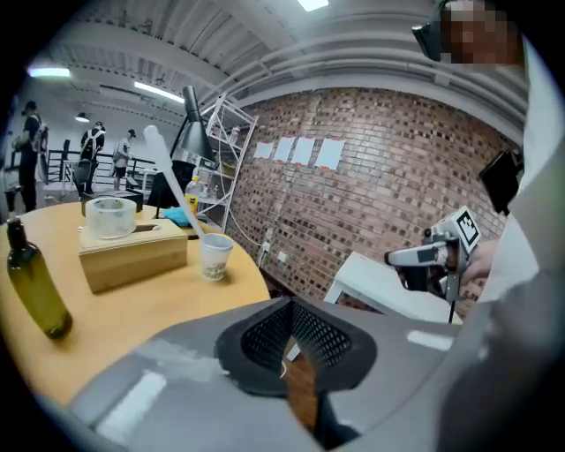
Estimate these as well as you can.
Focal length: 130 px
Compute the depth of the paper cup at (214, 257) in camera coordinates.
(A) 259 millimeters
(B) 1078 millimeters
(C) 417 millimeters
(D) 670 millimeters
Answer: (A)
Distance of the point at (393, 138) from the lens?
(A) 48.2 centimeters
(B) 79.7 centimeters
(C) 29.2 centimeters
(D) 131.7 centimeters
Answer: (B)
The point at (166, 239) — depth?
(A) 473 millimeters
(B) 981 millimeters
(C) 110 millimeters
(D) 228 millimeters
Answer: (D)
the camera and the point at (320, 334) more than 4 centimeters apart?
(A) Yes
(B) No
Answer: (A)
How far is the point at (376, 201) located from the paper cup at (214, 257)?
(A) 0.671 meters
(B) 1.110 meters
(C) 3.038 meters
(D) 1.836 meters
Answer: (B)
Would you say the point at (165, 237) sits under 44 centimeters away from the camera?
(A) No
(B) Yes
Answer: (B)
